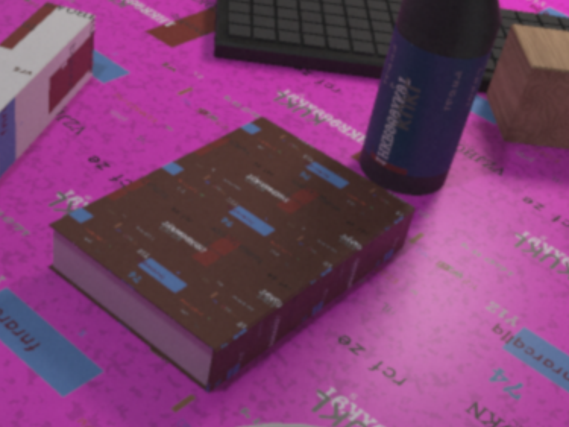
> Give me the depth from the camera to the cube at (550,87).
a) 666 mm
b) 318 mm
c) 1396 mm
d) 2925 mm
a
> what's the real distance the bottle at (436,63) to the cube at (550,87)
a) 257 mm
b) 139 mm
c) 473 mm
b
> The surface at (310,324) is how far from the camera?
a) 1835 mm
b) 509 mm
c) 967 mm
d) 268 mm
b
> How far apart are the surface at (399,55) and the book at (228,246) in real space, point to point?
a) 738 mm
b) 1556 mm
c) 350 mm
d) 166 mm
d
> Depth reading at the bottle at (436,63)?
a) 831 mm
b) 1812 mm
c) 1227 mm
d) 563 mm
d
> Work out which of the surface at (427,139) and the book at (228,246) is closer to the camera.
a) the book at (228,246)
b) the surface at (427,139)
a
